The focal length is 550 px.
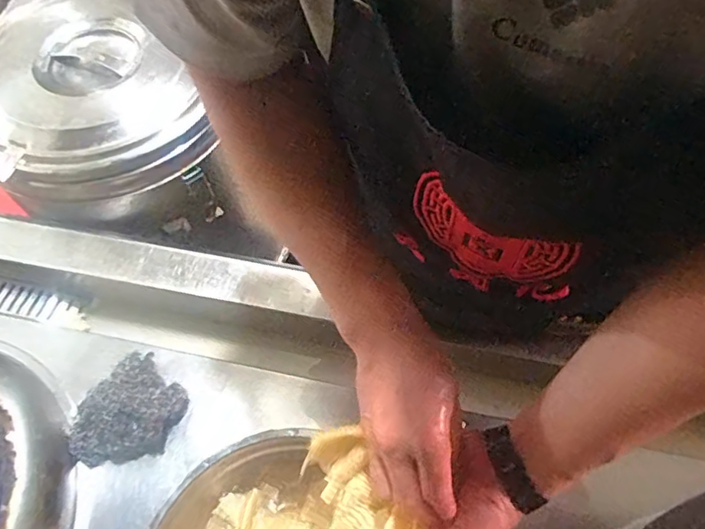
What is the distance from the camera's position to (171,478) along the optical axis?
65.3 centimetres

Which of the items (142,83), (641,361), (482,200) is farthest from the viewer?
(142,83)

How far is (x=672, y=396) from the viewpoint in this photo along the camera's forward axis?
34.7 centimetres

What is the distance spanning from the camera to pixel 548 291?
1.430ft

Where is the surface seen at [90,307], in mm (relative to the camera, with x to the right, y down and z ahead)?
(-363, 59, 787)

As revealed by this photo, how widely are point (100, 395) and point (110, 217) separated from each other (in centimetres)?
24.4

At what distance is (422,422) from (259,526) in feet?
0.942

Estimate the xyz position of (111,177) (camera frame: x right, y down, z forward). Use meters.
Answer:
(-0.299, -0.108, 0.702)

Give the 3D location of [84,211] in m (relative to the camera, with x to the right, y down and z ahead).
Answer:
(-0.357, -0.070, 0.757)

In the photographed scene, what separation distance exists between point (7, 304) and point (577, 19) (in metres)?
0.832

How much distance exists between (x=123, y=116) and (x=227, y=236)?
0.219 m

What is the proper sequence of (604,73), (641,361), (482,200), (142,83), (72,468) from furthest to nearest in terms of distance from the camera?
1. (142,83)
2. (72,468)
3. (641,361)
4. (482,200)
5. (604,73)

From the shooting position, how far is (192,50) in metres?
0.361

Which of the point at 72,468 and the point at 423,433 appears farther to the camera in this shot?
the point at 72,468

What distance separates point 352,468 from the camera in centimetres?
46.4

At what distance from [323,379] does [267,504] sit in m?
0.189

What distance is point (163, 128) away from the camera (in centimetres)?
70.7

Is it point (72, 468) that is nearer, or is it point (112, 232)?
point (72, 468)

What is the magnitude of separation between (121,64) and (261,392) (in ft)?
1.573

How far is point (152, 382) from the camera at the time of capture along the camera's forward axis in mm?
683

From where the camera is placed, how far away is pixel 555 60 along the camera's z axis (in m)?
0.222

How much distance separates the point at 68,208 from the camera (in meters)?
0.755

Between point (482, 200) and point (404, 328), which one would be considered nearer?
point (482, 200)
